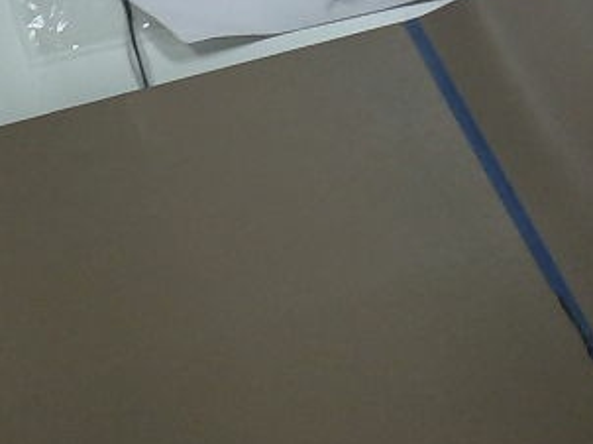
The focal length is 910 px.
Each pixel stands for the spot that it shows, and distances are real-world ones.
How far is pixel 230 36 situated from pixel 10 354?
1.086 ft

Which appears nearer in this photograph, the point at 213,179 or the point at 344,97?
the point at 213,179

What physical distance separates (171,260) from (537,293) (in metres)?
0.207

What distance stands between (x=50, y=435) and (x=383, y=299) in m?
0.195

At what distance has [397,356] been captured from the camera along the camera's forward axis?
0.502 m

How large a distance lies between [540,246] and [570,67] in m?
0.131

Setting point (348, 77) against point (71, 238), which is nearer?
point (71, 238)

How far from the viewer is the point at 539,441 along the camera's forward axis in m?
0.494

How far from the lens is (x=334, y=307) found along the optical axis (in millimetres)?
509

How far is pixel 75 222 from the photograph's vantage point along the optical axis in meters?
0.507

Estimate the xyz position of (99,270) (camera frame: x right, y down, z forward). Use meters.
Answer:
(-0.109, 0.027, 0.497)

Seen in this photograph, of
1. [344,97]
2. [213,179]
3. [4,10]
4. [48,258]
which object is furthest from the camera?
[4,10]

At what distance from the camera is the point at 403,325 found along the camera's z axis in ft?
1.675

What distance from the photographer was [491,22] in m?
0.609

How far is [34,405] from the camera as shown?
460mm

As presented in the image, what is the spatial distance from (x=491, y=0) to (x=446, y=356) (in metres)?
0.248

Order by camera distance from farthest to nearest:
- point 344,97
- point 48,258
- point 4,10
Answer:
point 4,10, point 344,97, point 48,258

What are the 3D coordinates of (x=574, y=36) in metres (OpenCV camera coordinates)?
(0.178, -0.120, 0.614)

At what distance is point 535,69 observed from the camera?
59.9 centimetres

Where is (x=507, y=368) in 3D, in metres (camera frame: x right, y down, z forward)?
(0.114, 0.080, 0.509)

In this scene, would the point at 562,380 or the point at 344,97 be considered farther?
the point at 344,97

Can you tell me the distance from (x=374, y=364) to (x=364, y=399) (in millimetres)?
21

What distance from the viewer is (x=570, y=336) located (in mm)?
523
